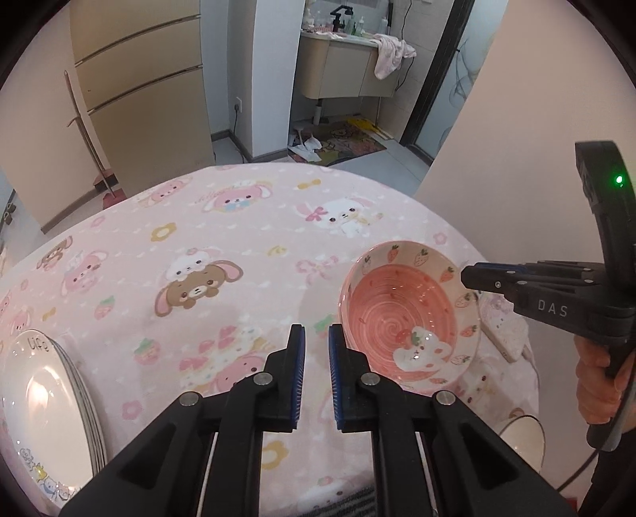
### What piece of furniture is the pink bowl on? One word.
Table

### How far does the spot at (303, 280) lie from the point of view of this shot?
about 250mm

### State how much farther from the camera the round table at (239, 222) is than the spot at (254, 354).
about 70mm

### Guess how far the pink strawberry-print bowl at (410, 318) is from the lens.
about 217mm

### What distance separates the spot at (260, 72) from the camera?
about 884mm

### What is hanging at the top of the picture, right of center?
It is a white cloth or towel hanging over the edge of a sink.

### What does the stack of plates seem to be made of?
The plates seem to be made of glazed ceramic.

